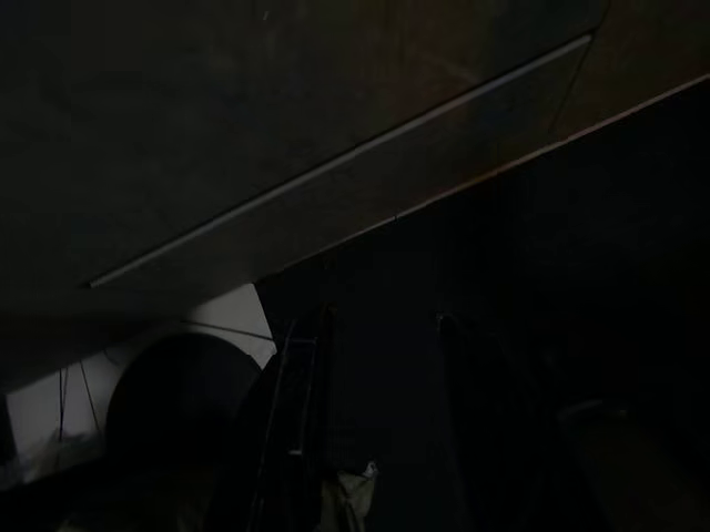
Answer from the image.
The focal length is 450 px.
1. How far are the spot at pixel <314, 203> and the spot at pixel <281, 100> from each other (metres)? Answer in JSON.
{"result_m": 0.179}
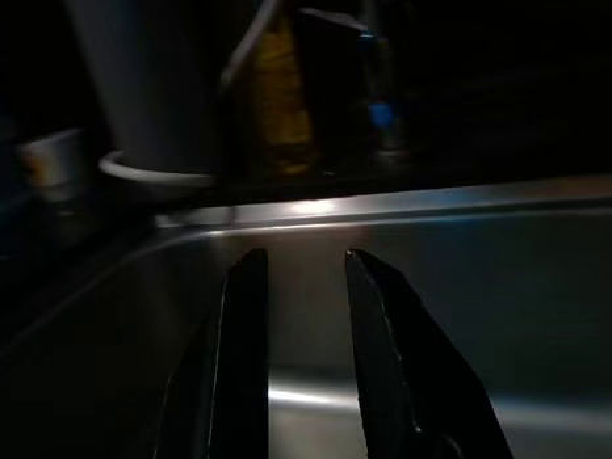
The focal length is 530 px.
2. How far are the spot at pixel <222, 199> and the spot at pixel <525, 222> from each other (metres)? Answer in JSON.
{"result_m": 0.273}
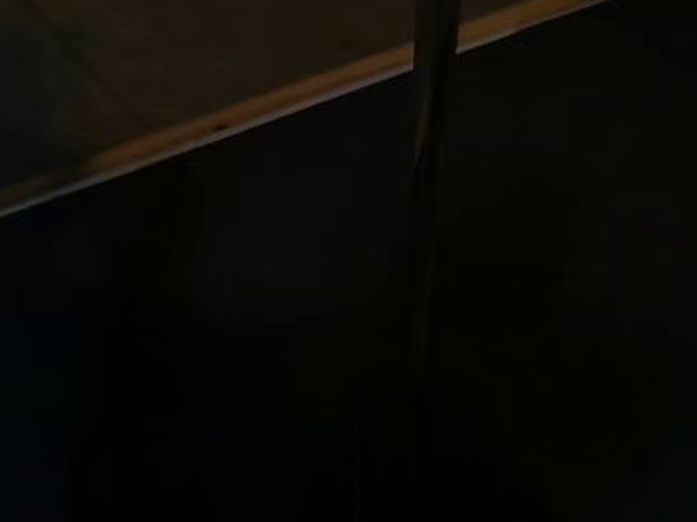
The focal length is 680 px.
3. How far are the spot at pixel <44, 170> and the spot at pixel <141, 19> from each other (metres)? Answer in JSON.
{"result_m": 0.218}
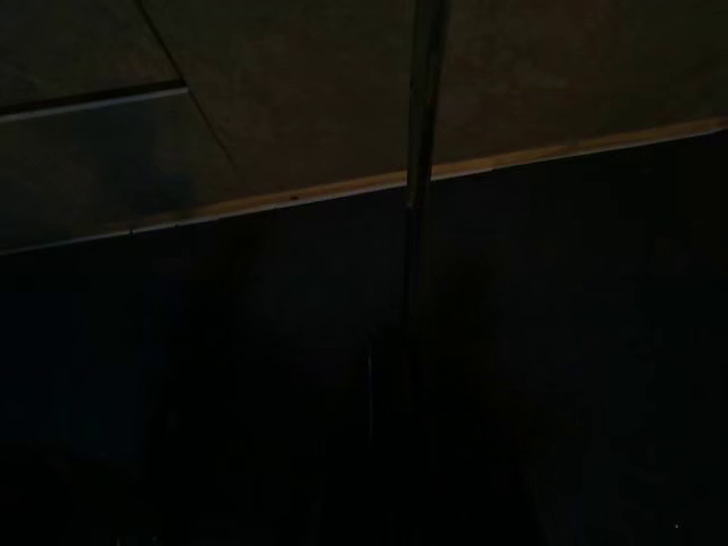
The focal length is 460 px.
4. How far are the spot at pixel <83, 59> and the spot at pixel <101, 354> from each other (metres)? Answer in JSON.
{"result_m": 0.450}
